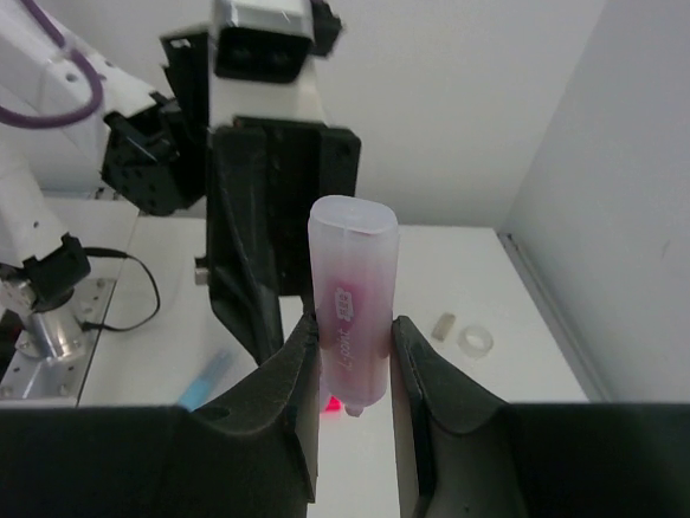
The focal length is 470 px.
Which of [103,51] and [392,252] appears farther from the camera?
[103,51]

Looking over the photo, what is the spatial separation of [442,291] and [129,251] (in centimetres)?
52.0

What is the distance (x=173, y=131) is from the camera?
1.023ft

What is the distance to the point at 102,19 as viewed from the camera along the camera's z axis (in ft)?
2.324

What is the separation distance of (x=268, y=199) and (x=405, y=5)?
63.3cm

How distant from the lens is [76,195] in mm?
872

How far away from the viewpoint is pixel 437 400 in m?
0.081

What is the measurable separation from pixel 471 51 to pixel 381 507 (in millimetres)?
721

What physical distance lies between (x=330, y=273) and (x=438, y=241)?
80.1cm

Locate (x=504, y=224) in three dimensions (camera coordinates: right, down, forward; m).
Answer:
(0.371, -0.081, 1.066)

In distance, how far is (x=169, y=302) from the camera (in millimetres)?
694

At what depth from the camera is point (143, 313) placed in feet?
2.209

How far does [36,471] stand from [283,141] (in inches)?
8.44

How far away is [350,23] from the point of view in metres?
0.744

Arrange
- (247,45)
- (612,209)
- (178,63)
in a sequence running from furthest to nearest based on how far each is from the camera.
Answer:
(612,209) > (178,63) > (247,45)

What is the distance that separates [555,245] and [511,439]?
921mm

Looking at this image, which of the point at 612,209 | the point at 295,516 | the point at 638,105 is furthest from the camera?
the point at 612,209

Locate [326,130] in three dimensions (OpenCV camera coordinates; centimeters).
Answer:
(-0.9, -6.5, 23.6)

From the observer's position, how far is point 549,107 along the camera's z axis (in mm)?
881

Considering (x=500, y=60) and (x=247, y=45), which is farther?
(x=500, y=60)

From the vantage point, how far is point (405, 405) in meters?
0.096

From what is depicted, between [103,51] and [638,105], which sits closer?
[638,105]

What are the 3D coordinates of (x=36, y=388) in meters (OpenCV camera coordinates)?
(-0.368, 0.154, 0.565)
